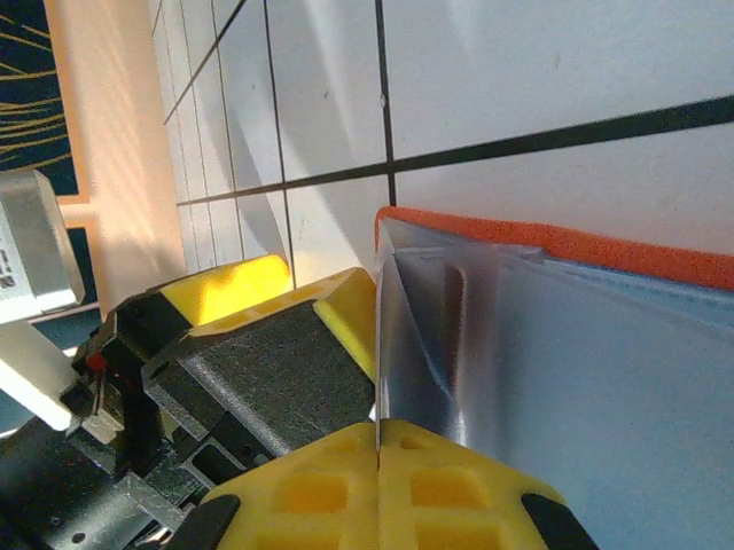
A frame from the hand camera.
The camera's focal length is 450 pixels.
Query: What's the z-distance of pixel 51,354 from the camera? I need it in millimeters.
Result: 150 millimeters.
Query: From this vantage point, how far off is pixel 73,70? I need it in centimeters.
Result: Looks like 58.0 centimeters.
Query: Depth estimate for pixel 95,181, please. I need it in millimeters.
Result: Around 606 millimeters.
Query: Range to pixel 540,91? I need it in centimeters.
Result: Around 9.3 centimeters.
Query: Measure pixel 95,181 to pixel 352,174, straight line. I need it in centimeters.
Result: It's about 57.5 centimeters.
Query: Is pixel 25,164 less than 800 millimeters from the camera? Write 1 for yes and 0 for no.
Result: 1
